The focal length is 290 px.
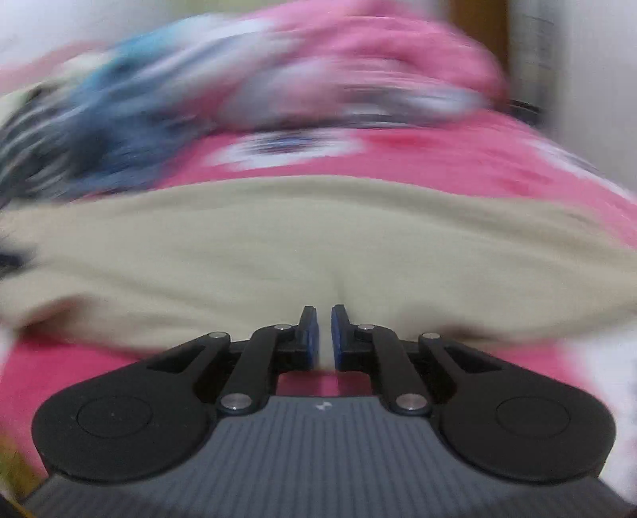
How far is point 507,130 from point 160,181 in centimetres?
73.7

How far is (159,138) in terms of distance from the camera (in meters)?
0.433

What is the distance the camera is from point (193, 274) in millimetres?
165

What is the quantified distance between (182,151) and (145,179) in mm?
102

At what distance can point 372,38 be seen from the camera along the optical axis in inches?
25.70

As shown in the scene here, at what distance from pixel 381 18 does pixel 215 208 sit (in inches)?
32.75

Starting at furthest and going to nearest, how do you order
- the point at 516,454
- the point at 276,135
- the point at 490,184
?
1. the point at 276,135
2. the point at 490,184
3. the point at 516,454

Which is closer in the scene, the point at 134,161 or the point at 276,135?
the point at 134,161

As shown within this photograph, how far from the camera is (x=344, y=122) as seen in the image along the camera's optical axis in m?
0.550

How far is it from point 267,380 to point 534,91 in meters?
3.122

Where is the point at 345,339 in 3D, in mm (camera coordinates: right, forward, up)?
(7, 95, -31)

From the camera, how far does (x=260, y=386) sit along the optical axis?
0.201 feet

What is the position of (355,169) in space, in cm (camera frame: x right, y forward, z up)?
(4.0, 36.9, 9.5)

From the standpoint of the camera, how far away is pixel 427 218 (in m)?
0.184

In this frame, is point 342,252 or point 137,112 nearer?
point 342,252

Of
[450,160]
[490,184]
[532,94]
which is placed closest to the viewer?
[490,184]

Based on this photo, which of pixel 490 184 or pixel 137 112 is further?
pixel 137 112

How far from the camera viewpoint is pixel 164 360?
6.7 centimetres

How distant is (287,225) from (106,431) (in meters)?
0.163

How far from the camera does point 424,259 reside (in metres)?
0.155

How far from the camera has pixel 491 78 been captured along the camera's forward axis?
71.6 centimetres

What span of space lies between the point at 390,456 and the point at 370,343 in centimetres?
5.1

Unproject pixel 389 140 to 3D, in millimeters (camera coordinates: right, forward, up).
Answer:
(111, 480, 177)
